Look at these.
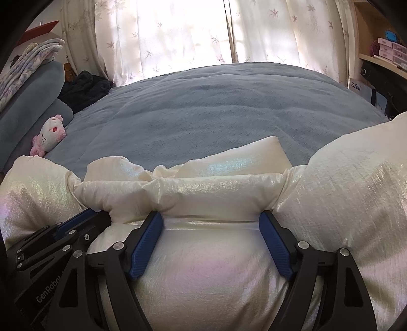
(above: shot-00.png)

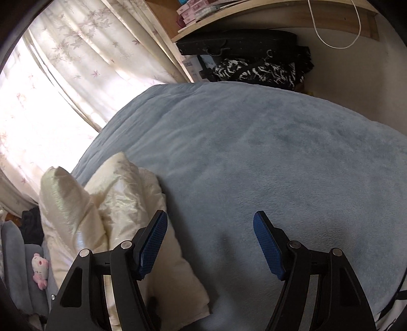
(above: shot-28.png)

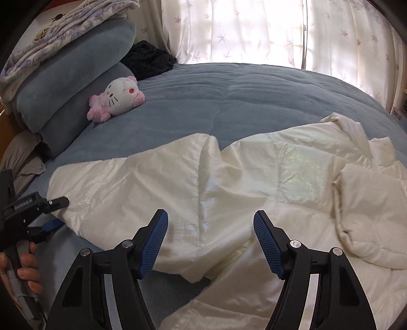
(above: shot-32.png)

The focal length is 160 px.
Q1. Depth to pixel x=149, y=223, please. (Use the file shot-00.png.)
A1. 9.6 centimeters

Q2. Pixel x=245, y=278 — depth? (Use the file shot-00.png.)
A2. 7.6 centimeters

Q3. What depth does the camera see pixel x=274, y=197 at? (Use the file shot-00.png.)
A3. 10.7 centimeters

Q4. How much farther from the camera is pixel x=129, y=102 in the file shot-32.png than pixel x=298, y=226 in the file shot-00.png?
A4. 44.2 centimeters

